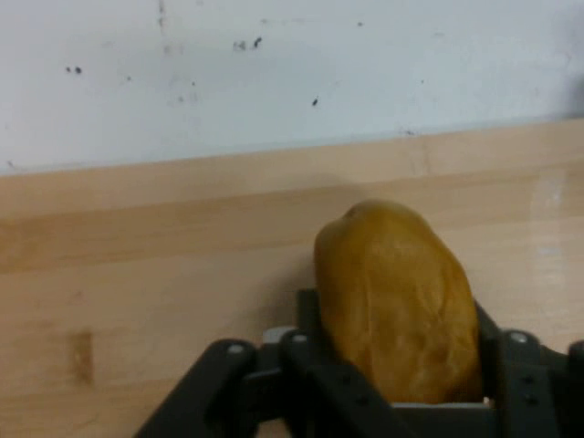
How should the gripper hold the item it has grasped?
Gently but firmly, without squashing it.

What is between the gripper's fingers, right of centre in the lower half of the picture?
It is a rounded, yellow-brown item that looks like a fruit or a potato.

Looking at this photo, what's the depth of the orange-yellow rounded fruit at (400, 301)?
approx. 13.8 cm

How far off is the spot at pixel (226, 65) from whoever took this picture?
approx. 26.6 cm

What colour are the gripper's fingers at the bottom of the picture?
Black

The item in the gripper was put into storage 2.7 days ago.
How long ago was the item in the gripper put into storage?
2.7 days ago

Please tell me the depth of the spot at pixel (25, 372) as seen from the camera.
approx. 20.2 cm

